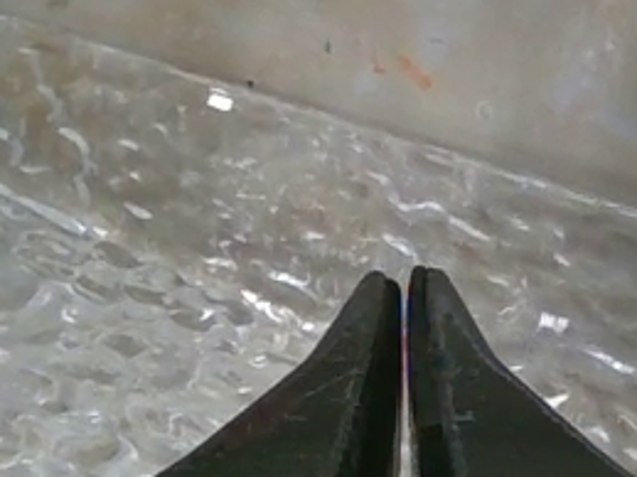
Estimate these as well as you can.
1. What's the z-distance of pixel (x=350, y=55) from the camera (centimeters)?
18.1 centimetres.
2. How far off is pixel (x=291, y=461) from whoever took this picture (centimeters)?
8.6 centimetres.
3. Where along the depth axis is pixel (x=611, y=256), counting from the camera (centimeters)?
17.1 centimetres.
